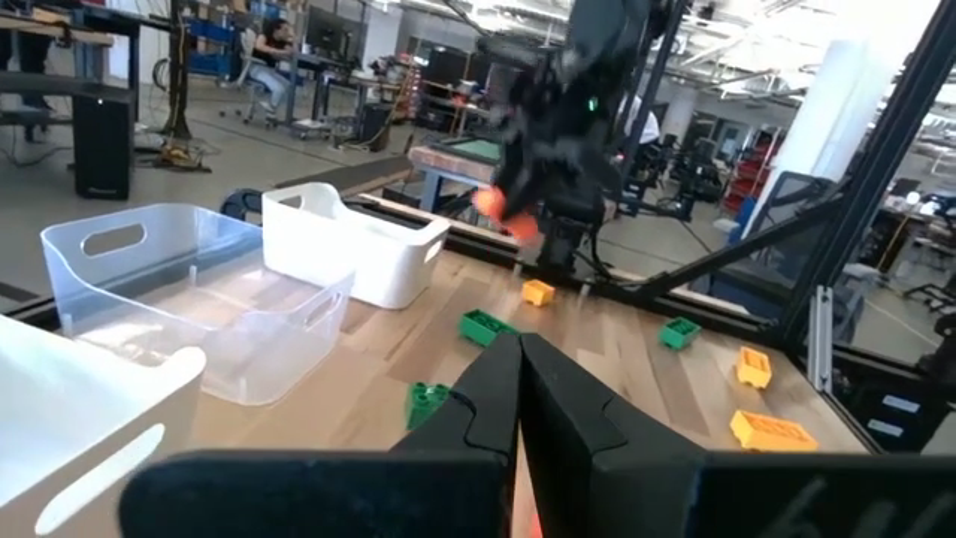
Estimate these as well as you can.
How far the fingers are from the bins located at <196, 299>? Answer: about 435 mm
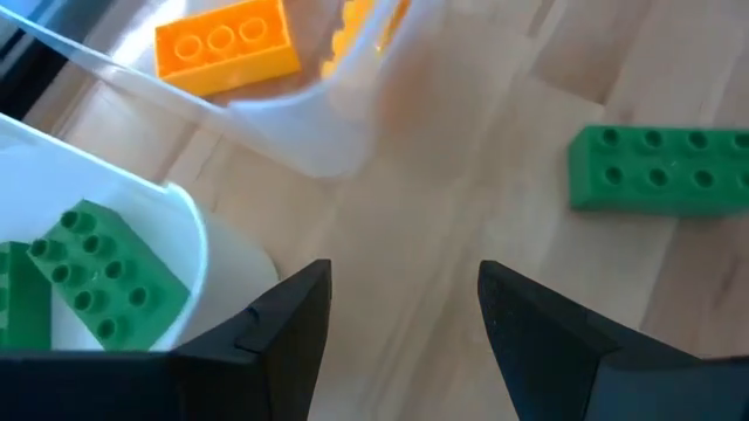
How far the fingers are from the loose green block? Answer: about 113 mm
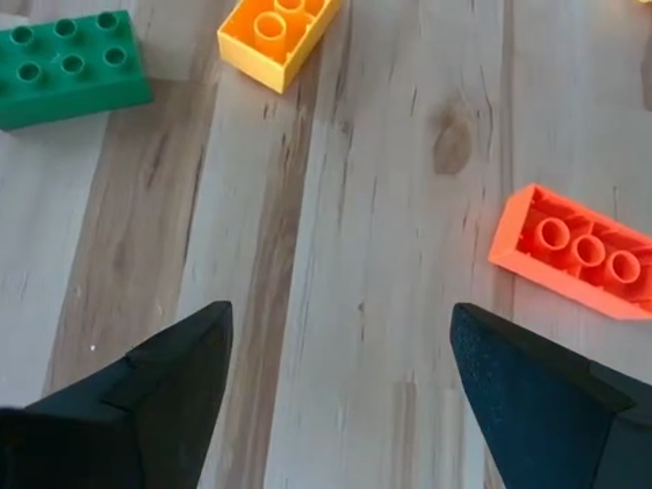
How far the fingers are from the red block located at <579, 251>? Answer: about 126 mm
